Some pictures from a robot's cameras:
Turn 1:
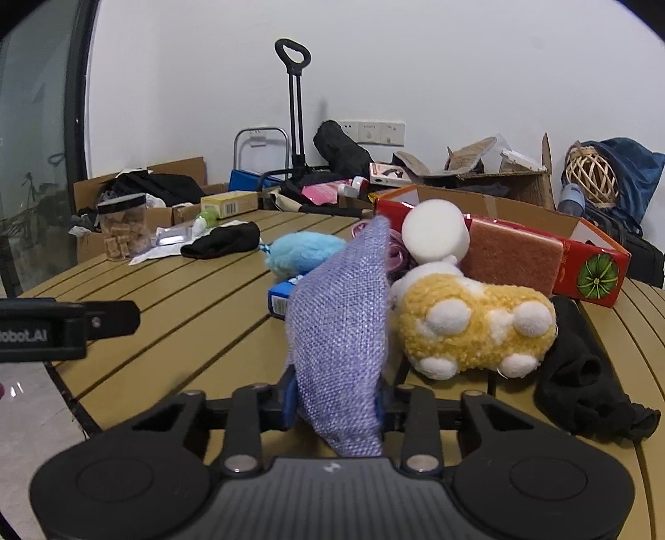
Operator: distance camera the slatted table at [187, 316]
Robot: Somewhere near 0.253 m.
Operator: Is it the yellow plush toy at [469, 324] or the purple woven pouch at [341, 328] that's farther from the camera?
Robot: The farther one is the yellow plush toy.
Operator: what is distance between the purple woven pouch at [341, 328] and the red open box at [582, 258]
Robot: I get 0.318 m.
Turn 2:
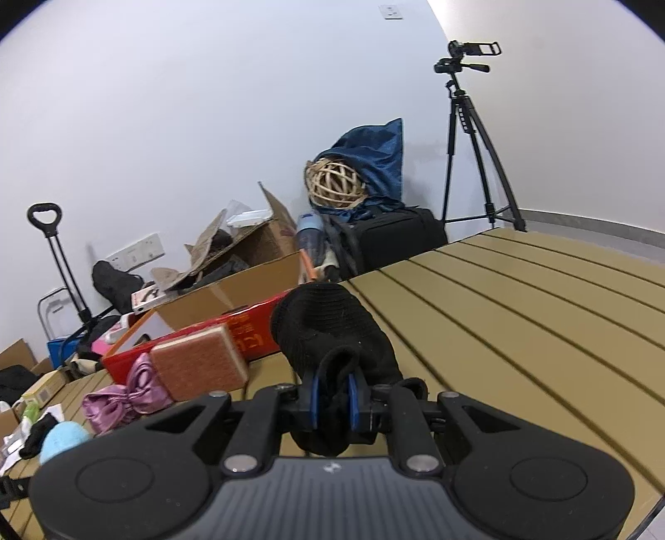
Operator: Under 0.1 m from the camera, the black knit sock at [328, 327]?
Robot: No.
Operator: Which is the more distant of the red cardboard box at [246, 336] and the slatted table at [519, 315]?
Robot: The farther one is the red cardboard box.
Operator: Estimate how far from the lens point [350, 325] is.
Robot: Somewhere near 0.158 m.
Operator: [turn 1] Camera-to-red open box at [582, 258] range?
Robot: It's roughly 0.262 m from the lens.
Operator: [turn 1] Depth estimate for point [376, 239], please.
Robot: Point [376, 239] sits about 0.122 m away.
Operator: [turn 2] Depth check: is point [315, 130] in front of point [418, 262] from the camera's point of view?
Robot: No.
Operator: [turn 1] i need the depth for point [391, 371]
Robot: 0.194 m from the camera.
